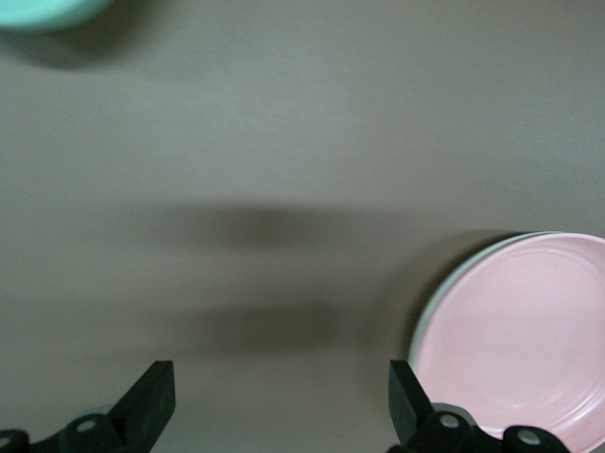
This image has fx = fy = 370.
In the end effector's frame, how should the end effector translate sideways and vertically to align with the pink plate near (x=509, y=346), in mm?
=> right 178 millimetres, then down 45 millimetres
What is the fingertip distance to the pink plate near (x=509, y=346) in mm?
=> around 226 millimetres
